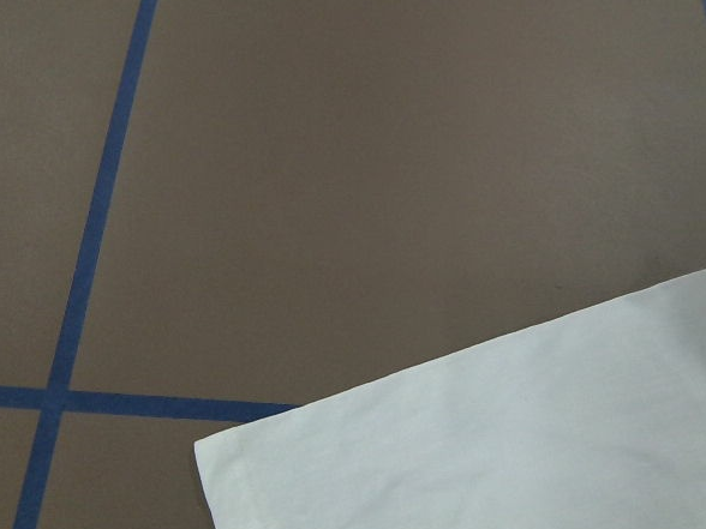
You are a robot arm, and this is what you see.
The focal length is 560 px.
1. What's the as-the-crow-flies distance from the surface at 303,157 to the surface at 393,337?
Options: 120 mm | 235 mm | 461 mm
120 mm
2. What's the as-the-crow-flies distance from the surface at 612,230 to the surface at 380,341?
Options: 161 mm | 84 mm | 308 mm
161 mm
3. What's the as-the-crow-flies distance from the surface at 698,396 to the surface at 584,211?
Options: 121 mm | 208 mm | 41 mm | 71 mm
121 mm
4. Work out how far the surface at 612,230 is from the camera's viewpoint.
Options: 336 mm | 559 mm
336 mm
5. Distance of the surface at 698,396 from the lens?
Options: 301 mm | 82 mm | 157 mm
301 mm
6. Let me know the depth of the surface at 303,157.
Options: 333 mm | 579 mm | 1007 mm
333 mm
